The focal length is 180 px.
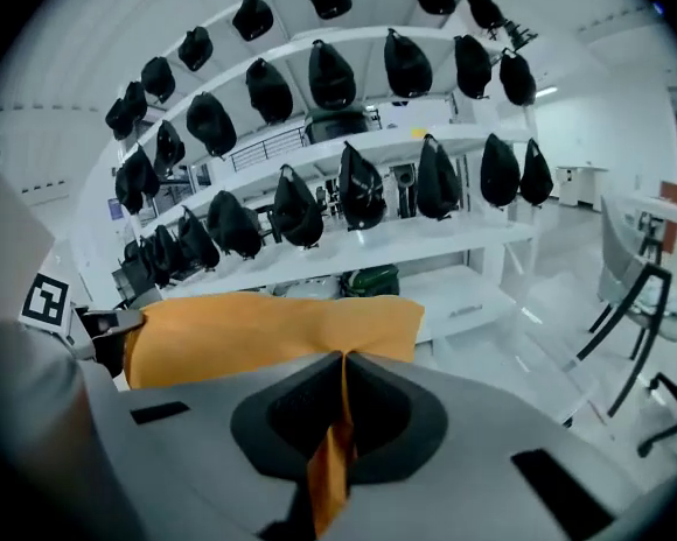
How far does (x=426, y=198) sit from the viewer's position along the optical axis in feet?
1.587

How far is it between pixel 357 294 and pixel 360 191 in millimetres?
605

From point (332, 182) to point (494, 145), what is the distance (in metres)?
0.924

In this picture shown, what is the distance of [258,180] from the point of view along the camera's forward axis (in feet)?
1.707

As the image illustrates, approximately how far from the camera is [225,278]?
2.361ft

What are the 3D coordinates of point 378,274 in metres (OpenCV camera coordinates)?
(0.223, 0.024, 0.960)

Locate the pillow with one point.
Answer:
(270, 332)

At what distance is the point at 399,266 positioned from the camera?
1270mm

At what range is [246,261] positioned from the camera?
2.949 ft

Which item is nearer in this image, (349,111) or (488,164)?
(488,164)

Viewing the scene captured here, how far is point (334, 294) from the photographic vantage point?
1001 mm

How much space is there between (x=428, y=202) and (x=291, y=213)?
1.401ft

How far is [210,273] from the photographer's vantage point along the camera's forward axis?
33.88 inches

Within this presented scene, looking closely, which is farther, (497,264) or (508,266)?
(508,266)

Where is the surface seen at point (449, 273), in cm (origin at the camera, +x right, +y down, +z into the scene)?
(81.5, 2.6, 115.1)

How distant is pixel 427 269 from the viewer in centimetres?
126.3

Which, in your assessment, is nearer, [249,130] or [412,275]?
[249,130]

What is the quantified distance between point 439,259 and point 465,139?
0.940m
